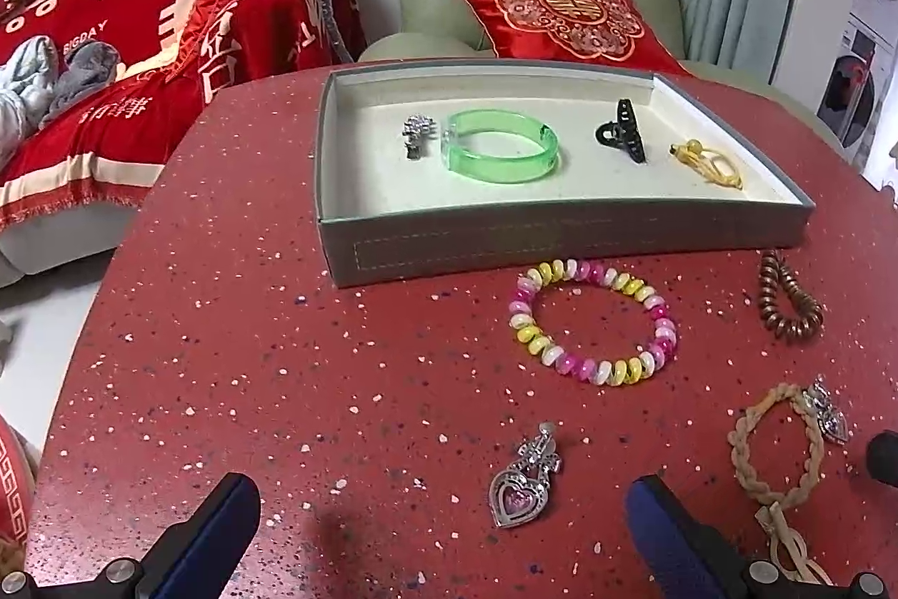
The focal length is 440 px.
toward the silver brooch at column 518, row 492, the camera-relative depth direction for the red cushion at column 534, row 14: closer
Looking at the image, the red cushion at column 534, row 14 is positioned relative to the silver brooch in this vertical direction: up.
